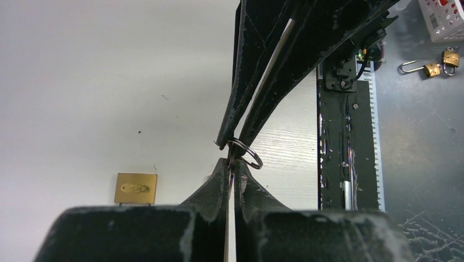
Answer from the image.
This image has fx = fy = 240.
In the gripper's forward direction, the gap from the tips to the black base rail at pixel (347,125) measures 23.4 centimeters.
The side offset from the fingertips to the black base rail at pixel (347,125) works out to 23.3 centimeters right.
